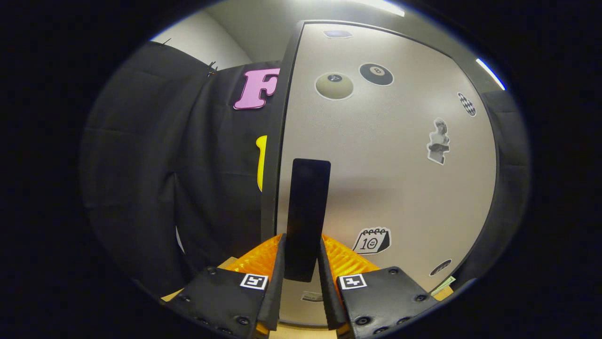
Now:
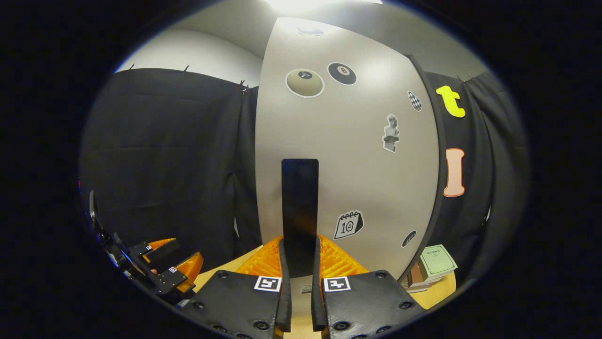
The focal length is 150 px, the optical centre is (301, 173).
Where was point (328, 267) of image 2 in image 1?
on the gripper
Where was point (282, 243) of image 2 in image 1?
on the gripper
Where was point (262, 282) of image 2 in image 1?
on the gripper
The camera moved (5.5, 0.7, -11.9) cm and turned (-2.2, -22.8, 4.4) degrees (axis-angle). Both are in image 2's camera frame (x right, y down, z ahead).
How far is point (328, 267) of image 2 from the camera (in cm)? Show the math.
Match in image 1: it moves with the camera, so can't triangulate
Estimated depth ≈ 8.1 cm
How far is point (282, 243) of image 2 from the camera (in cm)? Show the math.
Match in image 1: it moves with the camera, so can't triangulate
Estimated depth ≈ 11.6 cm
